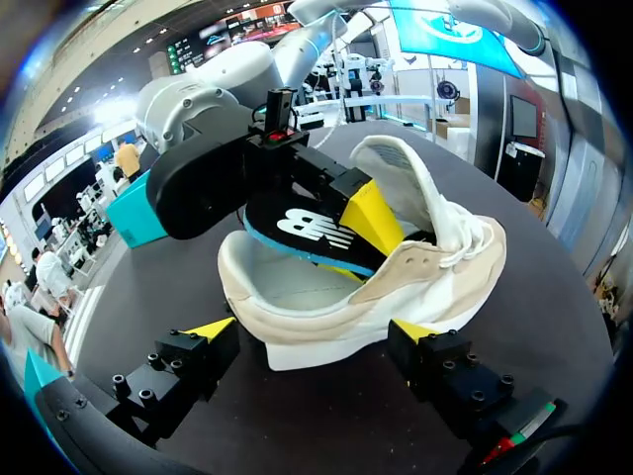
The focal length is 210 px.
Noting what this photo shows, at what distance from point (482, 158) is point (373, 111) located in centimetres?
409.5

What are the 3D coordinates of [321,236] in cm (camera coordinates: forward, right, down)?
(12.4, 0.5, -0.4)

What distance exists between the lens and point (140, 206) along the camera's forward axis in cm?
34.6

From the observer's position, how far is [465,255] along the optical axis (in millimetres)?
124

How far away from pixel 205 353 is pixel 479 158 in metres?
2.19

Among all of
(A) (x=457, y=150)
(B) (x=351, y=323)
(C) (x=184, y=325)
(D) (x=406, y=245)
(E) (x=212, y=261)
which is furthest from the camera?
(A) (x=457, y=150)

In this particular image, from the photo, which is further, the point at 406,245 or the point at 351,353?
the point at 351,353

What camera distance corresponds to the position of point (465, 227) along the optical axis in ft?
0.42

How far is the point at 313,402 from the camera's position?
5.53 inches

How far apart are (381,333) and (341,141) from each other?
655 mm

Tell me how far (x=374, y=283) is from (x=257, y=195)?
0.10 metres

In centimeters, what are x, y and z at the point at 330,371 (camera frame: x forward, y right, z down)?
(16.1, 1.5, 11.5)

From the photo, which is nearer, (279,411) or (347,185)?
(347,185)

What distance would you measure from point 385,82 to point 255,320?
225.27 inches

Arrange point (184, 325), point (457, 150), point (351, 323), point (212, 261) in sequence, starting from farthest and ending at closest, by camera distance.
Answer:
point (457, 150) > point (212, 261) > point (184, 325) > point (351, 323)

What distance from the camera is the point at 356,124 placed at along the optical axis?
84.2 centimetres

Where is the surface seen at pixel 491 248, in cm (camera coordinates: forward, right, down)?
(12.9, 14.9, 0.5)

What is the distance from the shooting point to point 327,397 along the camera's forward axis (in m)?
0.14

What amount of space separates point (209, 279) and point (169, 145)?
0.645ft

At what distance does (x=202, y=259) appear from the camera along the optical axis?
0.31 meters

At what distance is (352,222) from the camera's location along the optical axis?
0.371 ft

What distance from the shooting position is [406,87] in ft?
10.38

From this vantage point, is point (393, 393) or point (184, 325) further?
point (184, 325)
